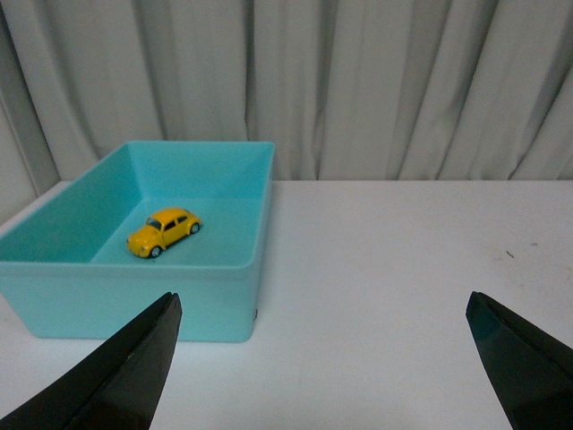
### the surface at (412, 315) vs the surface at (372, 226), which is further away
surface at (372, 226)

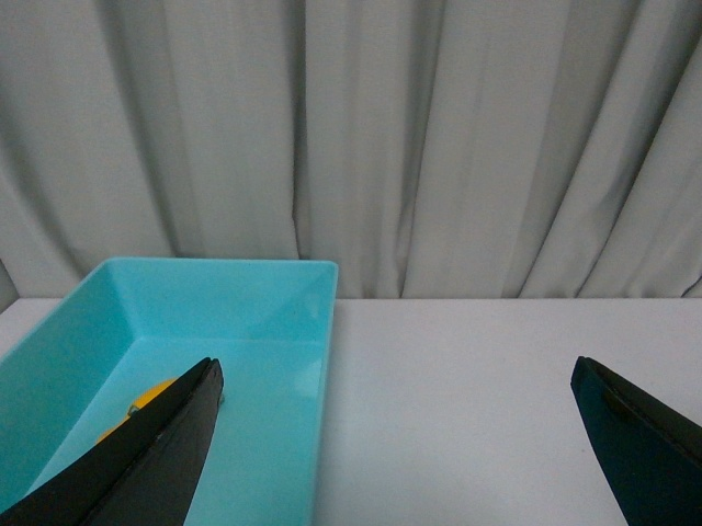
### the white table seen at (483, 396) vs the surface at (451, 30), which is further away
white table seen at (483, 396)

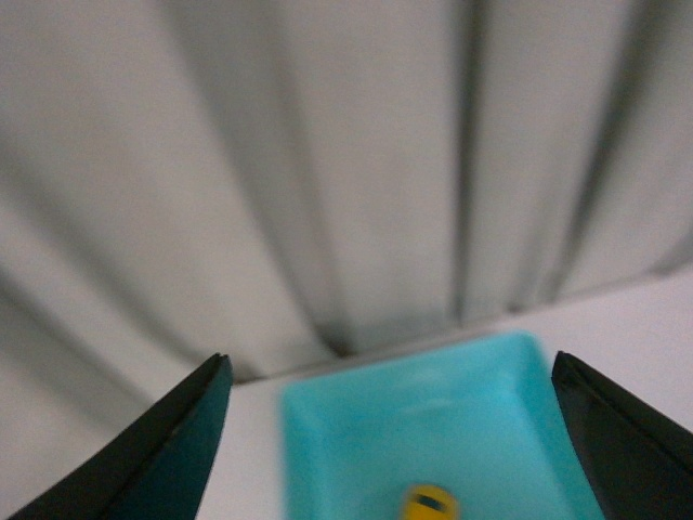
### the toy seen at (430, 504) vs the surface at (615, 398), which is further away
toy seen at (430, 504)

